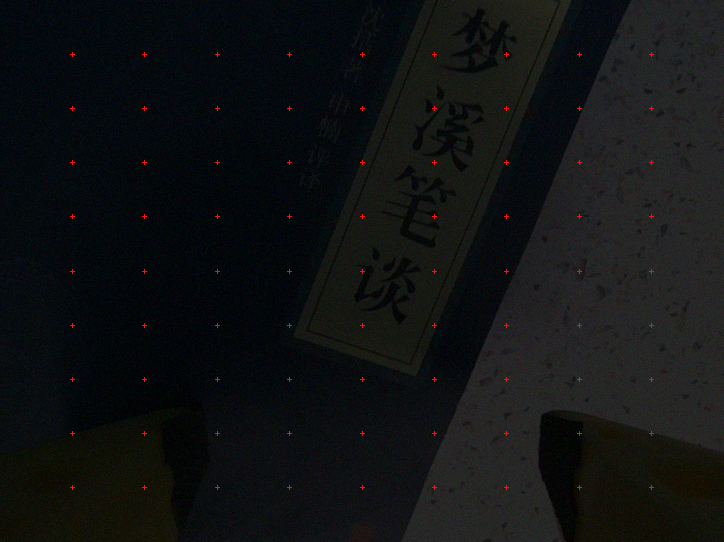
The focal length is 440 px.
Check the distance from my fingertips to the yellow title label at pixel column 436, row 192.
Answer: 55 mm
